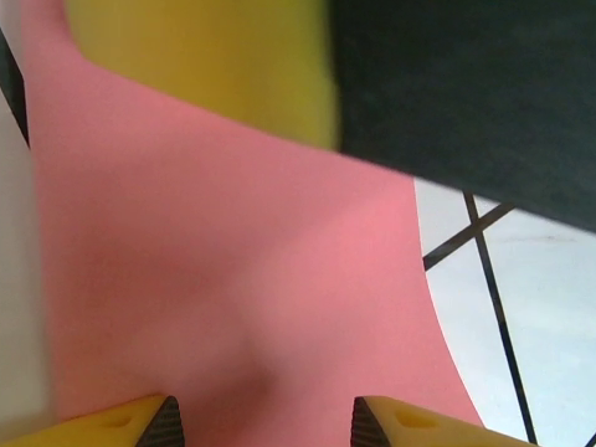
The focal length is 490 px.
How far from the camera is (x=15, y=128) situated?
0.076m

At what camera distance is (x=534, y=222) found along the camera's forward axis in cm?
16.2

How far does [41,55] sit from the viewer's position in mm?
79

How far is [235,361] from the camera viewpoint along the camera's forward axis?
0.327 feet

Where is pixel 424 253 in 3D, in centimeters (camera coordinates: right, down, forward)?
(3.3, 0.8, 13.2)

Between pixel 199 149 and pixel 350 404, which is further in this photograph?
pixel 350 404

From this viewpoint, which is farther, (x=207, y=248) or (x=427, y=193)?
(x=427, y=193)

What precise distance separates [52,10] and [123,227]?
0.038 meters

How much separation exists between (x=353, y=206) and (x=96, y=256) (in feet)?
0.197

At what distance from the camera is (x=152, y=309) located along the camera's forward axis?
9.0 cm

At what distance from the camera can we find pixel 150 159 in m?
0.090

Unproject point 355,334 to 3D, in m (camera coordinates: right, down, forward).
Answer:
(0.014, 0.027, 0.119)

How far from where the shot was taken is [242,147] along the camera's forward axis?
0.101 m

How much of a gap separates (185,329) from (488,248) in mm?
96

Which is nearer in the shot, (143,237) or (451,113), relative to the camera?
(451,113)

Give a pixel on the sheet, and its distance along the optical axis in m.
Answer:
(236, 273), 0.100 m

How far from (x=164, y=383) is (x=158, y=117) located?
5.0 cm

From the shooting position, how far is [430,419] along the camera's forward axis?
0.080 meters
